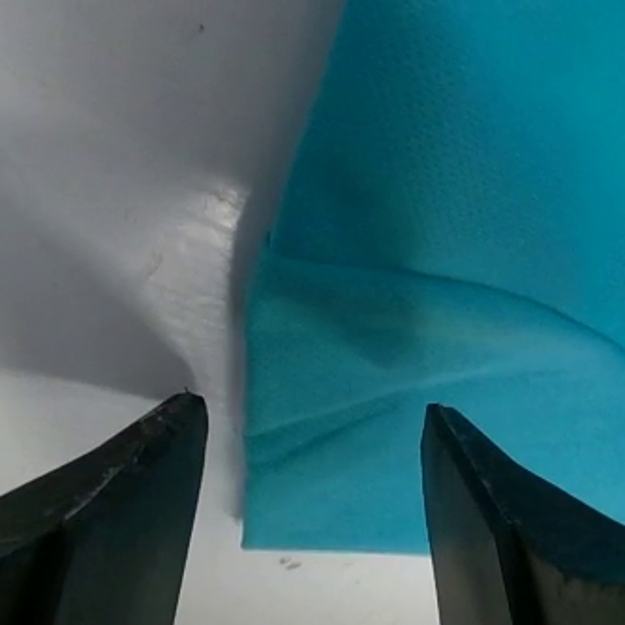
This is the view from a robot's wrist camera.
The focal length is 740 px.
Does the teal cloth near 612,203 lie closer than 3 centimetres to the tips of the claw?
no
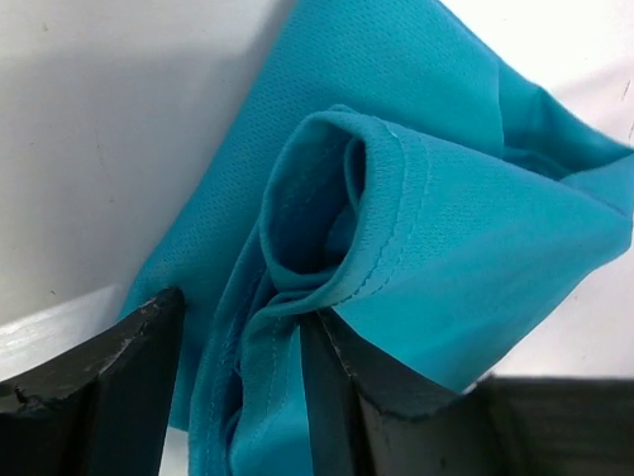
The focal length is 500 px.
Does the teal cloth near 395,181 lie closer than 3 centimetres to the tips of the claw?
no
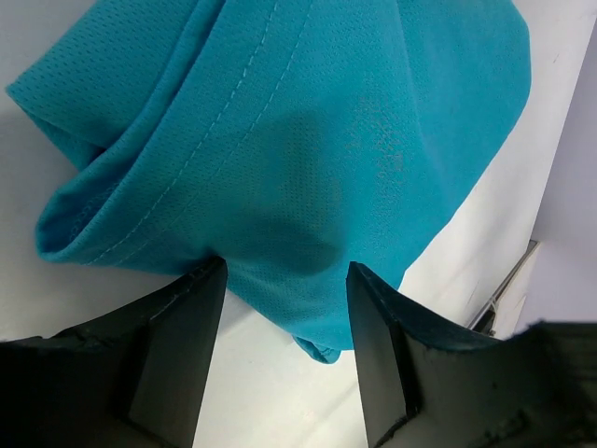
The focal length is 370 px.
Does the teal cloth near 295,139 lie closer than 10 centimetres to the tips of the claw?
yes
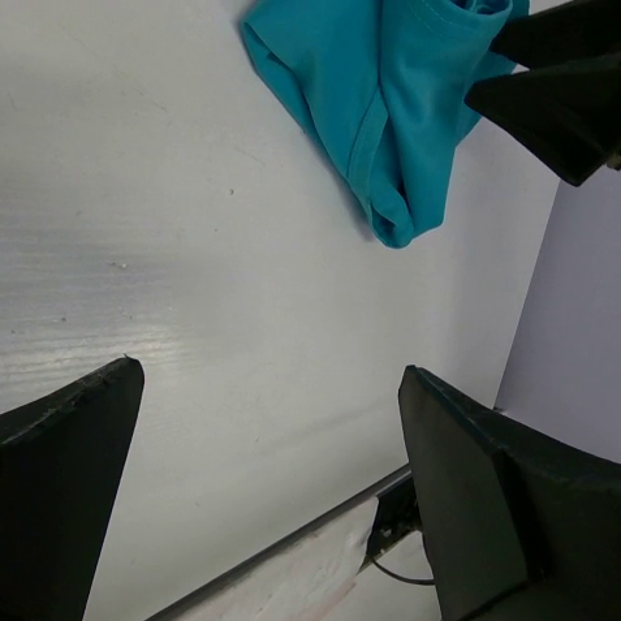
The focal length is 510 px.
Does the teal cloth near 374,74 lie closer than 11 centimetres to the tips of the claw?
no
